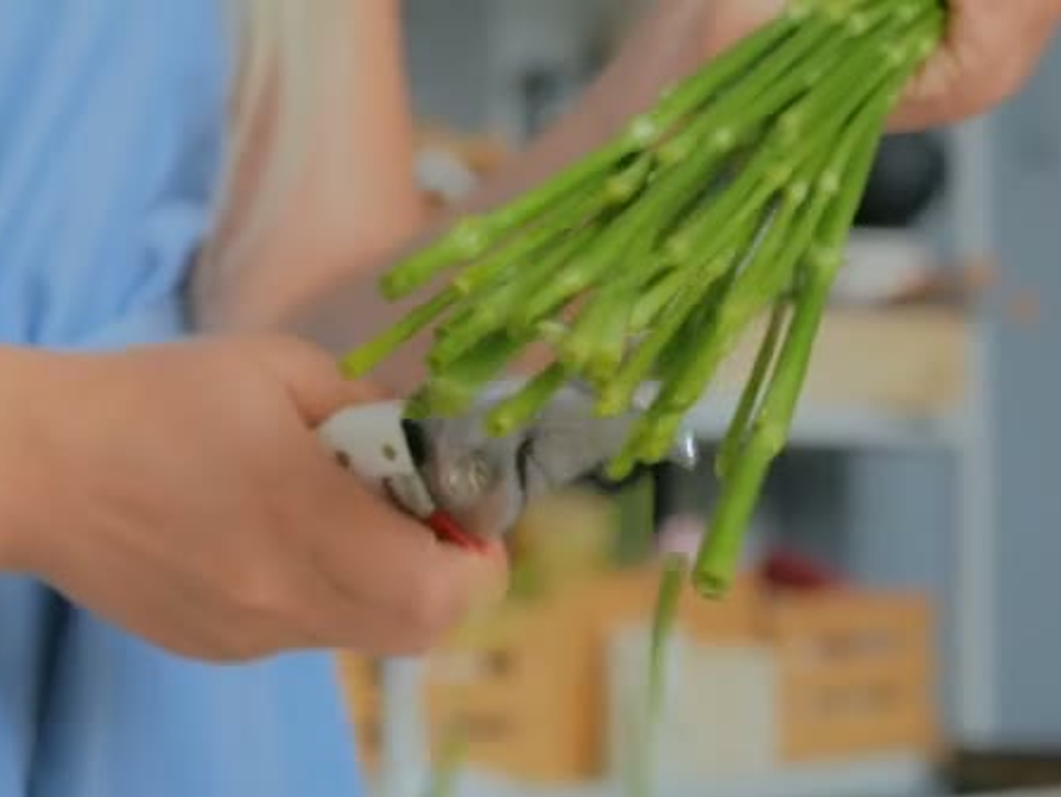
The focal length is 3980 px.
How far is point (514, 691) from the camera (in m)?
3.242
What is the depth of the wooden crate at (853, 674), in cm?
363.5
